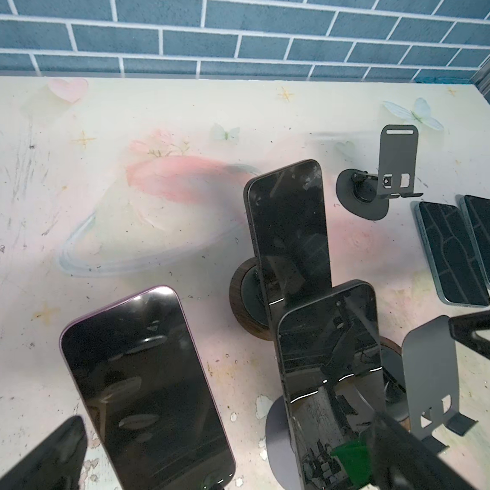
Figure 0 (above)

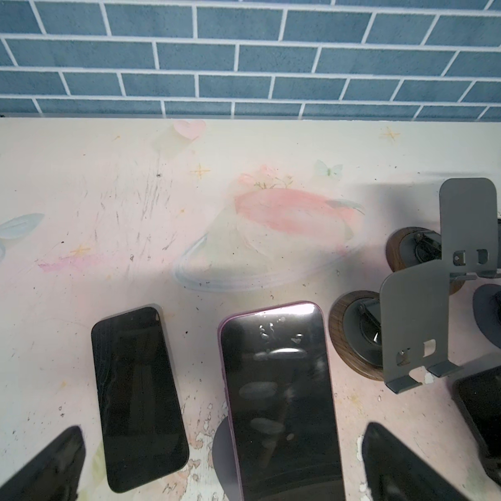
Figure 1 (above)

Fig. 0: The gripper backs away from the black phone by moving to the right.
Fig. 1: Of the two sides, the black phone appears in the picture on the left.
